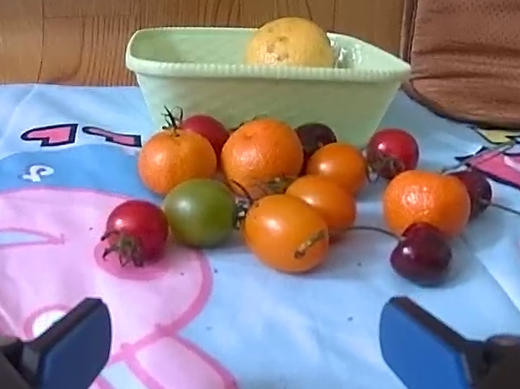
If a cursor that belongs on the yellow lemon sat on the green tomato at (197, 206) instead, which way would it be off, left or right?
left

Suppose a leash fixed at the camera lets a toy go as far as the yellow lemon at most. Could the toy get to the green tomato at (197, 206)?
yes

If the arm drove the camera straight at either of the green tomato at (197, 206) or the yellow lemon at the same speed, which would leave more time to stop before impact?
the yellow lemon

